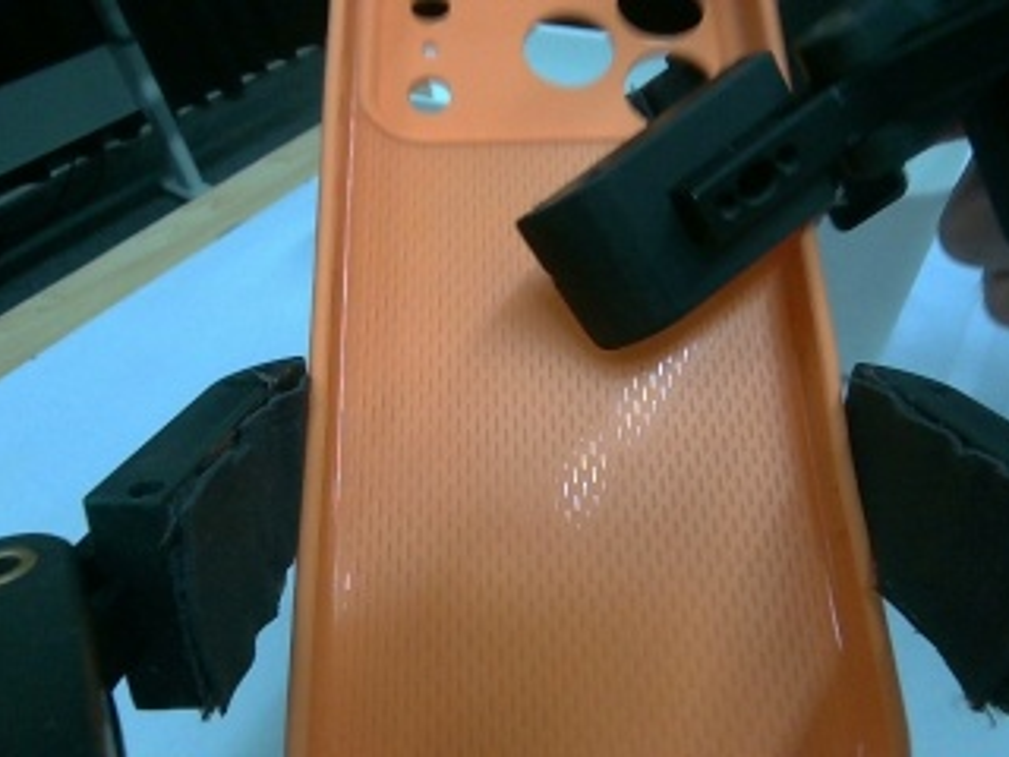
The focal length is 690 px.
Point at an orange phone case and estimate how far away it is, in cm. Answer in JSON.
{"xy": [588, 572], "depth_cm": 8.9}
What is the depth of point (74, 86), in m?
1.473
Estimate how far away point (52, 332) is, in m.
0.407
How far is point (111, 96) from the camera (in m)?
1.546
